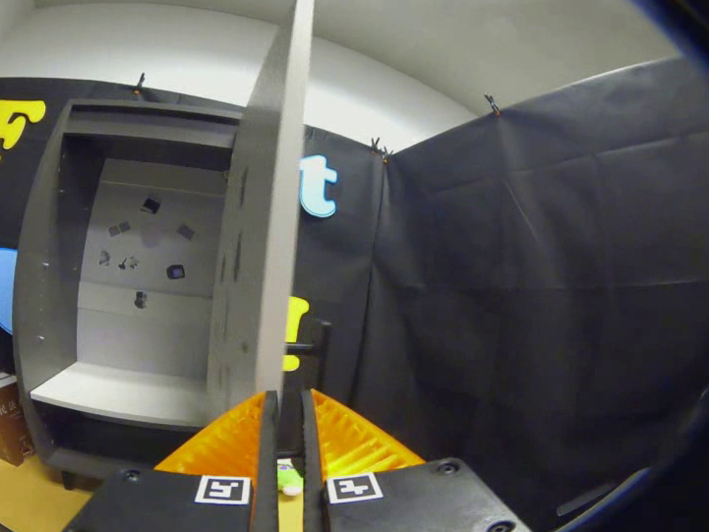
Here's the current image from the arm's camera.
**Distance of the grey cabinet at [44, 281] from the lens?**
0.371 metres.

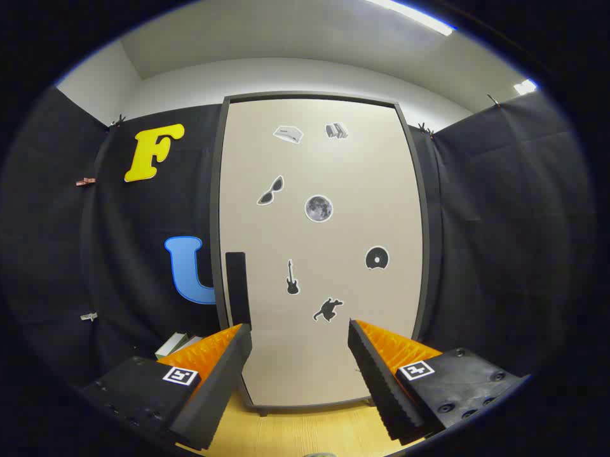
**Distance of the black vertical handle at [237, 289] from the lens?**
0.282 metres.

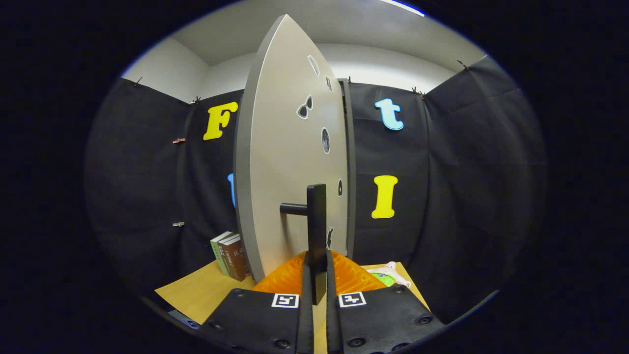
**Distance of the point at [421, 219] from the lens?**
0.945 metres.

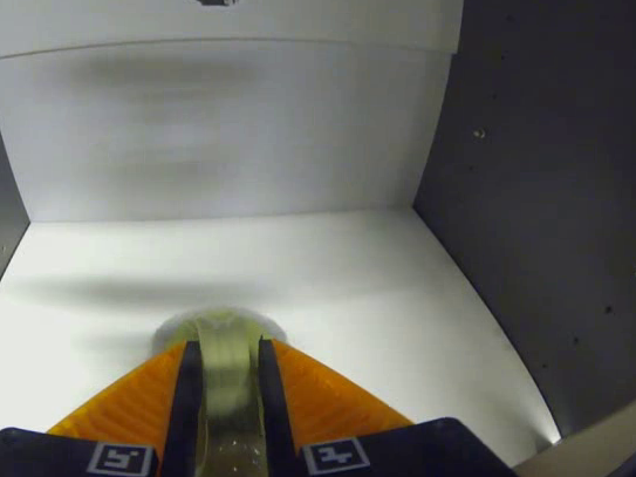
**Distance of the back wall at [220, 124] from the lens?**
0.248 metres.

